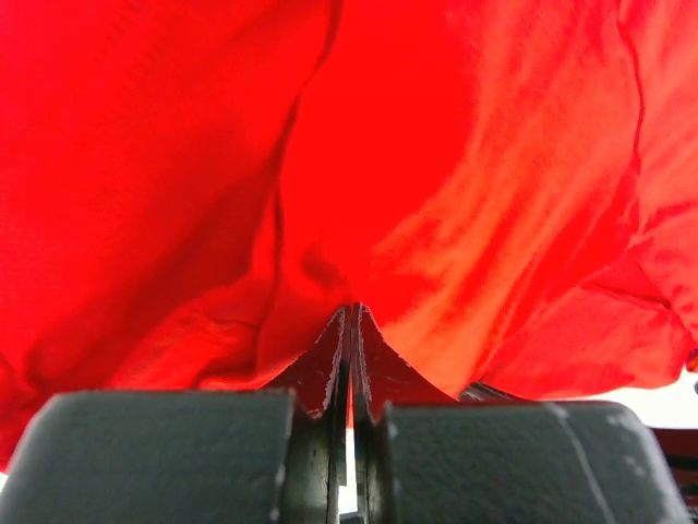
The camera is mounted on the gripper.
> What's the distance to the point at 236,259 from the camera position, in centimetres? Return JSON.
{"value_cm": 11.4}
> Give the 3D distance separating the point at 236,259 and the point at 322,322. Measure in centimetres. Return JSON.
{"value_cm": 3.8}
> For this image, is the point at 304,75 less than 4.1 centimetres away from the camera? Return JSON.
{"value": false}
